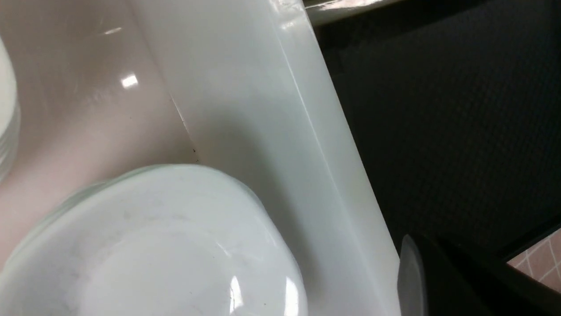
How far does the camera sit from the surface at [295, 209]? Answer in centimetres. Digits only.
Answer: 21.5
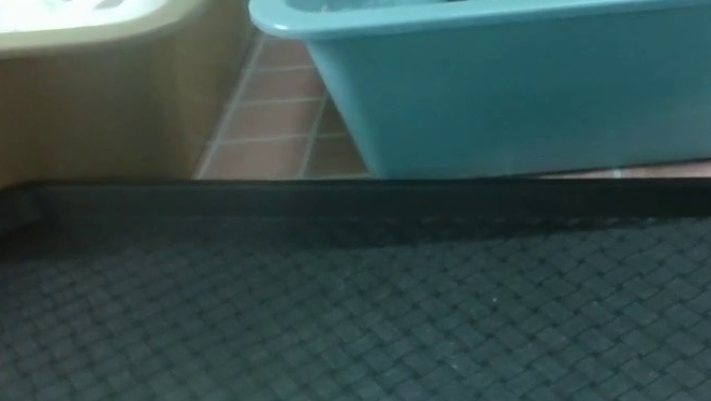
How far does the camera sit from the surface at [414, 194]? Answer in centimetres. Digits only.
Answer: 42.0
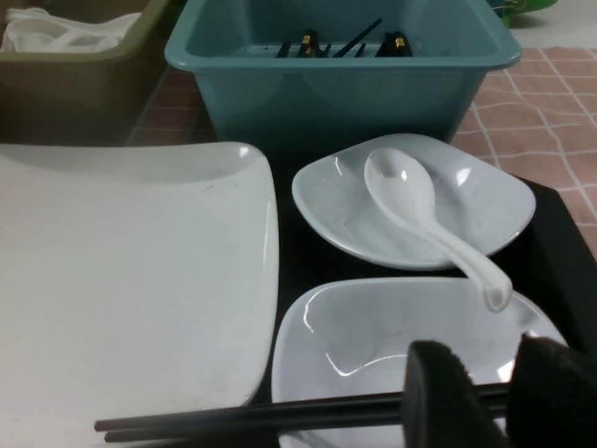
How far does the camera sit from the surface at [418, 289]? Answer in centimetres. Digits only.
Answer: 28.7
